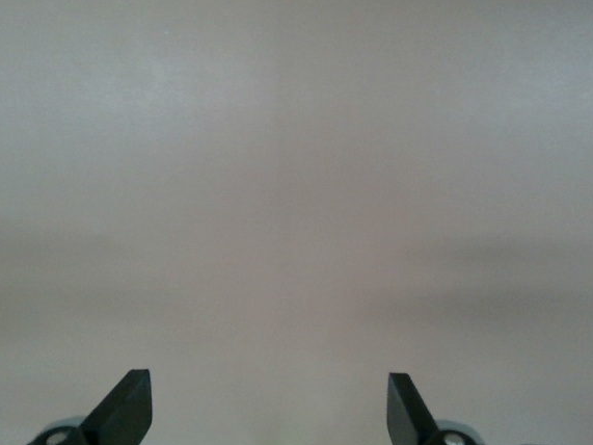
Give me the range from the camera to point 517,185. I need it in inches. 21.8
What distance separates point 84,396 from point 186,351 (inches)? 7.9
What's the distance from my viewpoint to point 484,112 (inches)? 21.1
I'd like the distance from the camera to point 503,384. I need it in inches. 24.1
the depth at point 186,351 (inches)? 25.0
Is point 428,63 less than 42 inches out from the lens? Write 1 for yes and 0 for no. 1
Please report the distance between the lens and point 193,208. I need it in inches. 23.2
